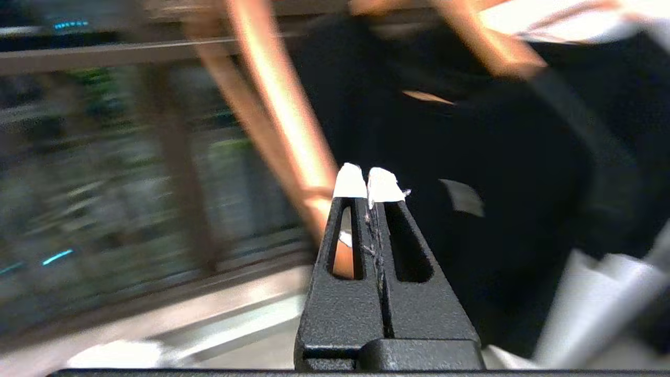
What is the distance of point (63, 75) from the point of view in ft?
2.179

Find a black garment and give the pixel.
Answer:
[497, 157]

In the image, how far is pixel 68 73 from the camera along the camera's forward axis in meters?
0.657
